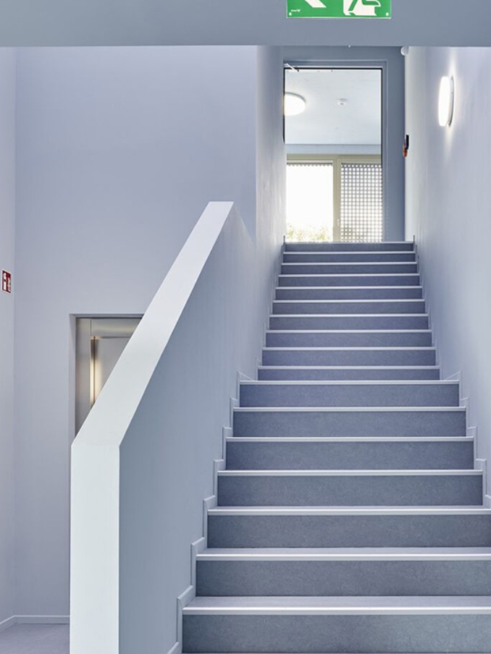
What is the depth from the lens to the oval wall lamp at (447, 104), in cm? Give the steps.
Opposite edges: (445, 75), (445, 128)
Real size parallel to the image plane ≈ 32.5 cm
Apparent size = 128 - 75 = 53 px
Focal length ≈ 840 px
Distance from the camera = focal length * real size / apparent size = 840 * 32.5 / 53 = 515.1 cm
